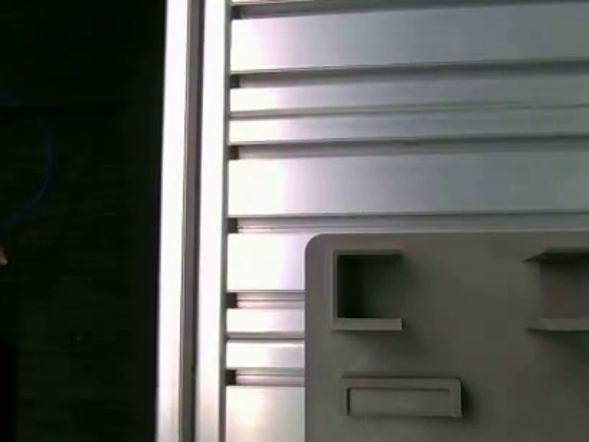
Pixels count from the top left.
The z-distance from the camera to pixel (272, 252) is 11.7 inches.
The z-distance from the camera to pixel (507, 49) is 11.6 inches.
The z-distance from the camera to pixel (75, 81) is 52.2 inches.
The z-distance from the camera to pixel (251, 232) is 11.8 inches.
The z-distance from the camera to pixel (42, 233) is 50.7 inches.
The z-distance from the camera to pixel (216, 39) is 12.2 inches.
